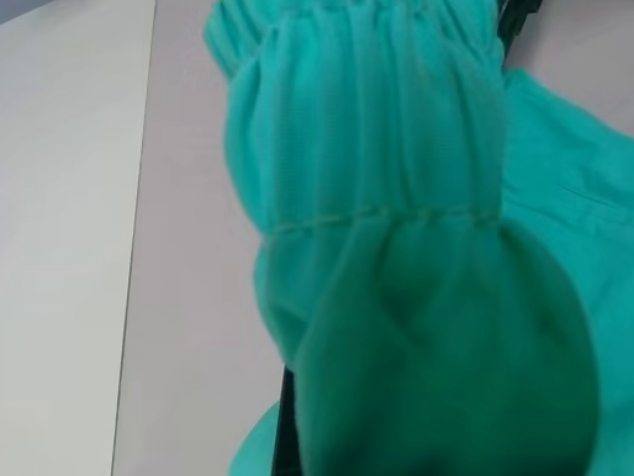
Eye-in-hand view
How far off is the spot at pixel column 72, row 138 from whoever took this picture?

I'd estimate 45.2 cm.

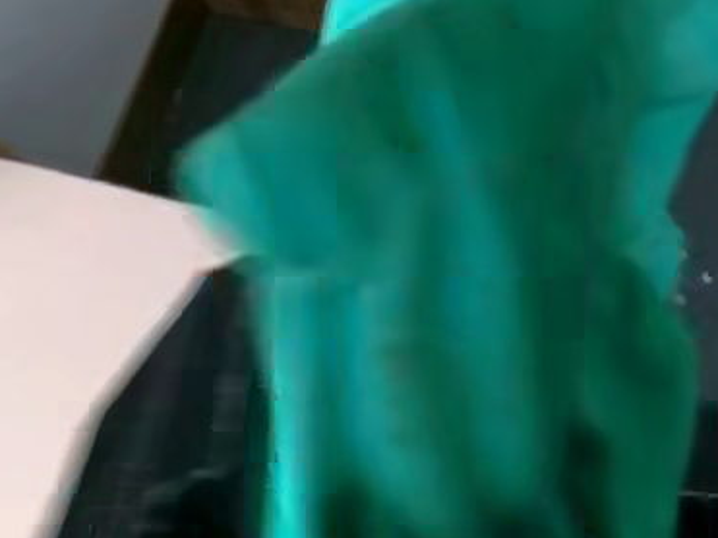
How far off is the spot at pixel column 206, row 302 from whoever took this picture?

I'd estimate 7.7 cm.

